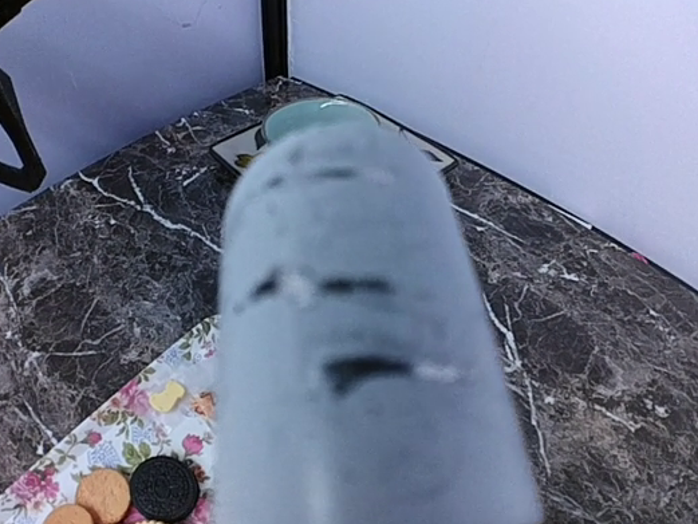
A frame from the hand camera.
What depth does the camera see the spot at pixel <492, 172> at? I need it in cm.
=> 55.5
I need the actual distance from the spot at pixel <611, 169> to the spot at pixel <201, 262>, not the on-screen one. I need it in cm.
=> 43.7
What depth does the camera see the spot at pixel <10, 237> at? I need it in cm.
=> 41.5
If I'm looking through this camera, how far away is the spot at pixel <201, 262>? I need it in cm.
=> 40.9
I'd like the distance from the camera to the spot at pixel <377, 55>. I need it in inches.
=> 22.9
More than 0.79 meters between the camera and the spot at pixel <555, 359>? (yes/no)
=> No.
